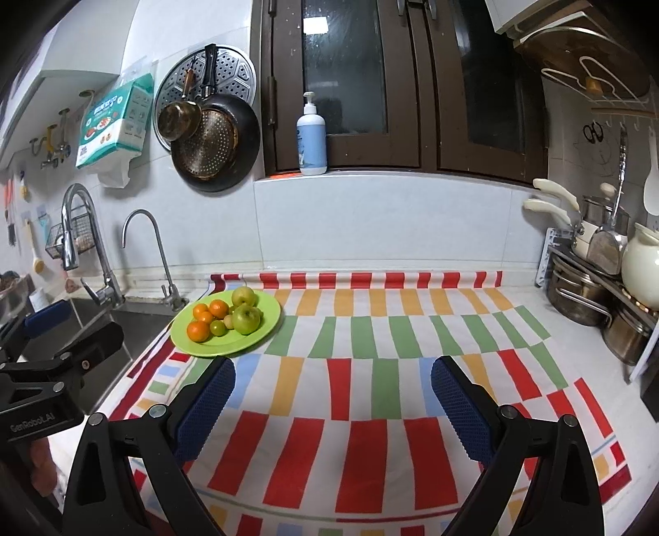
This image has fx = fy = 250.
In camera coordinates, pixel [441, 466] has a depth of one hundred ninety-eight millimetres.
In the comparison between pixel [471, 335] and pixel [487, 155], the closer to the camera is pixel [471, 335].
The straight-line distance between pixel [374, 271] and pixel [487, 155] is four hundred thirteen millimetres.
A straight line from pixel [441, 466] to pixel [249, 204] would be five hundred seventy-three millimetres long.
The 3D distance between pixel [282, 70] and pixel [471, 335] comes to six hundred ninety-three millimetres.
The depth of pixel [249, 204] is five hundred twenty-two millimetres.
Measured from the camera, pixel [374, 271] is five hundred forty-nine millimetres away.
